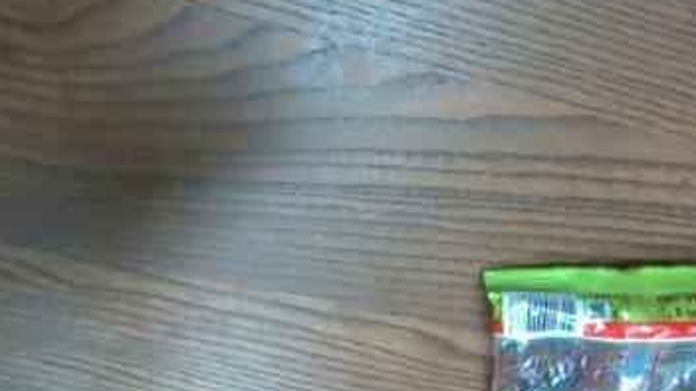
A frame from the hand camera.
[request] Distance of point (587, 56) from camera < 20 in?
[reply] yes
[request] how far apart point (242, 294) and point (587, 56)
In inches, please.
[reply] approx 7.8 in
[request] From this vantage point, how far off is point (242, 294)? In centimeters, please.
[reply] It's 30.8 cm away.
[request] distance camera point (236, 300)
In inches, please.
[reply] Depth: 12.1 in.
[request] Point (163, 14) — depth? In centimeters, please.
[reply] It's about 26.8 cm away.
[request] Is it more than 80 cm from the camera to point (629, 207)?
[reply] no
